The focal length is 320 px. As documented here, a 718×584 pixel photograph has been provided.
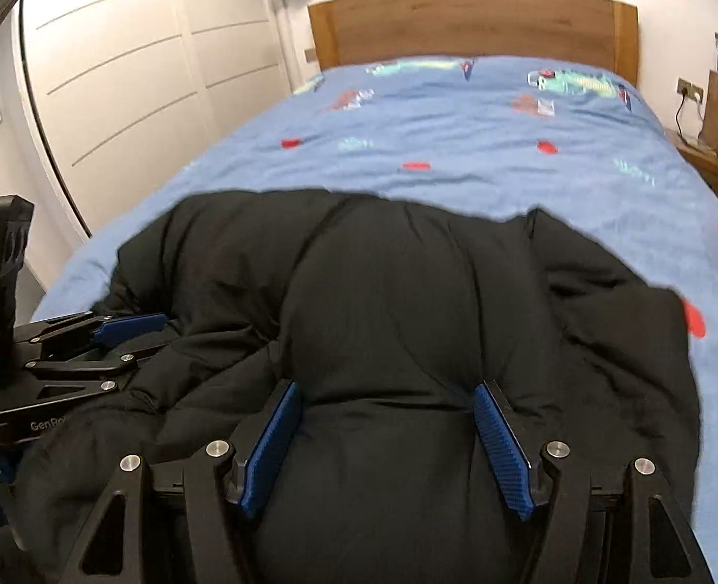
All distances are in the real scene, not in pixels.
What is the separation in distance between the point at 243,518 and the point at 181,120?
56.81 inches

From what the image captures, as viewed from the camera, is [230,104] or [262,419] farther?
[230,104]

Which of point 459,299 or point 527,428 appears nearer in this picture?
point 527,428

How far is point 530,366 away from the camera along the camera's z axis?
98 mm

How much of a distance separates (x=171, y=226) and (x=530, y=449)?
0.720 ft

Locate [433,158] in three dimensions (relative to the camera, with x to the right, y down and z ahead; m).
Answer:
(0.117, -0.217, 0.472)

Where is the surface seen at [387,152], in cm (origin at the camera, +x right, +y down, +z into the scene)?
(4.7, -24.5, 52.0)

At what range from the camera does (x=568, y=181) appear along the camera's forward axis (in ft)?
1.19

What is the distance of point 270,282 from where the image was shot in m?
0.14

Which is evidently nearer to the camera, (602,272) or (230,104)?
(602,272)

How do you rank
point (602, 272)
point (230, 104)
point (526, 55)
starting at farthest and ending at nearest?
point (230, 104)
point (526, 55)
point (602, 272)

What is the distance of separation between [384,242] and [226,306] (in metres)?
0.08

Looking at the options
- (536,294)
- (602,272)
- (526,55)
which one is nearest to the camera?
(536,294)

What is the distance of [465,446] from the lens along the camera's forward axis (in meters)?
0.09

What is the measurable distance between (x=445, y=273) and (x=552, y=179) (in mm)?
382

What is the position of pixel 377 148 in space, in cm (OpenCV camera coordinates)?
(3.0, -26.4, 54.3)

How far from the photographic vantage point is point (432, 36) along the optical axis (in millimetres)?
1074

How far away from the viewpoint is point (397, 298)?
0.12 meters

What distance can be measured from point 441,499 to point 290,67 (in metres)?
2.02

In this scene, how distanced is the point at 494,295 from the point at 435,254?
2.8cm

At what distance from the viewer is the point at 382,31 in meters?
1.14

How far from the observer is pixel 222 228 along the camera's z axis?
0.525 ft

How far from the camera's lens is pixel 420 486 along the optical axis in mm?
76
